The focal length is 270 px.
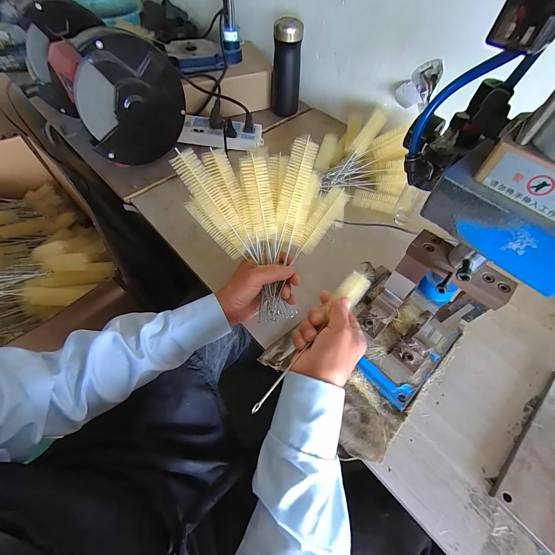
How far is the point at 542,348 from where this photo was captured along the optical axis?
17.33 inches

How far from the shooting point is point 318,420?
10.58 inches

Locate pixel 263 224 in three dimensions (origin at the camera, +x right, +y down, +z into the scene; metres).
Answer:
(-0.022, -0.080, 0.411)

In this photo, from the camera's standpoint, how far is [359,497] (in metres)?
0.453

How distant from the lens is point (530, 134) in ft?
0.534

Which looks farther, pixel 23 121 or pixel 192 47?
pixel 23 121

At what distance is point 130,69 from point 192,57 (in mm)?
272

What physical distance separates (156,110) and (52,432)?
593 millimetres

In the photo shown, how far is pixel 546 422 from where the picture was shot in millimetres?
372

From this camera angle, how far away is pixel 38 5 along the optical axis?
21.71 inches

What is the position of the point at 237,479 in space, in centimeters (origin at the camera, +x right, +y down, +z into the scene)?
(-6.3, 32.0, 42.9)

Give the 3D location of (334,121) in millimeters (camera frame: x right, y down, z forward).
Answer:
(158, -434, 756)

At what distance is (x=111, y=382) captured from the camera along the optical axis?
357 mm

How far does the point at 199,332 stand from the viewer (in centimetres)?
39.9

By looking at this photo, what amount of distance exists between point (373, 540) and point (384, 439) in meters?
0.159

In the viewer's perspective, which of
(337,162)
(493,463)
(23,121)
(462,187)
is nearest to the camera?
(462,187)

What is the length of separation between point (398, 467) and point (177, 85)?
78.7 cm

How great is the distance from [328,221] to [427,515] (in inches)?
15.86

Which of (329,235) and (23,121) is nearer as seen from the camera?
(329,235)

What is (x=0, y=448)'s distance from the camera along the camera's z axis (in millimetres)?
262

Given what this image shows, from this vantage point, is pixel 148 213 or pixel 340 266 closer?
pixel 340 266

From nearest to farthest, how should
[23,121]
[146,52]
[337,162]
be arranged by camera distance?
[146,52], [337,162], [23,121]

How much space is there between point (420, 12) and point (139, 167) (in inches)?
28.32
